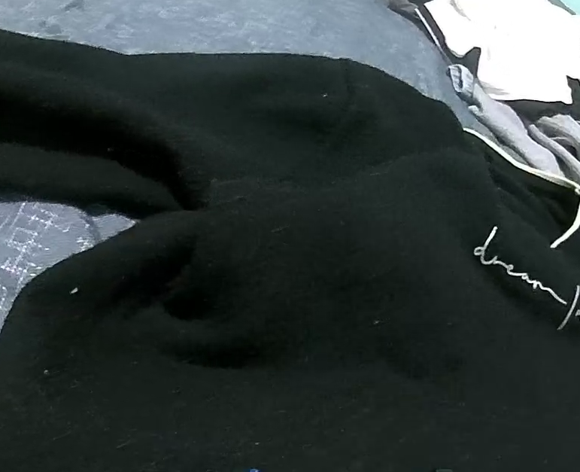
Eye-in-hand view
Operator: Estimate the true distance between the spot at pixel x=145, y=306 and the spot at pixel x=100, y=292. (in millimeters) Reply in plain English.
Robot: Looks like 19mm.
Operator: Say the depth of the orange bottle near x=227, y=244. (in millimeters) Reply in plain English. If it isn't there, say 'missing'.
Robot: missing
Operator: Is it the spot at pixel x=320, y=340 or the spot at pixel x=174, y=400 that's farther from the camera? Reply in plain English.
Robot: The spot at pixel x=320, y=340 lies farther out.
